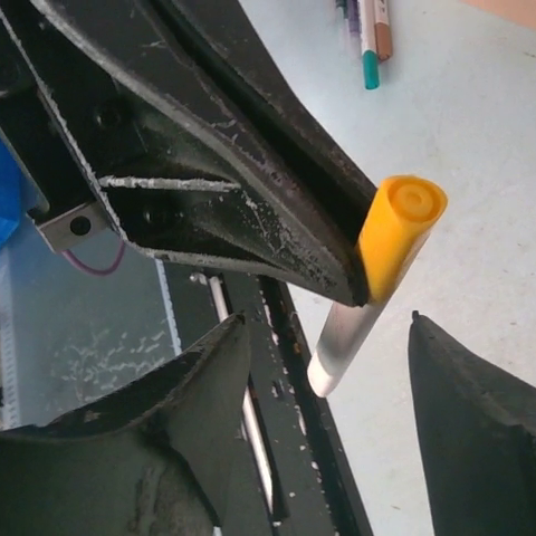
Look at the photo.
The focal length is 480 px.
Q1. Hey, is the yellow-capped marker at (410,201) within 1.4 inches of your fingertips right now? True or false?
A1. False

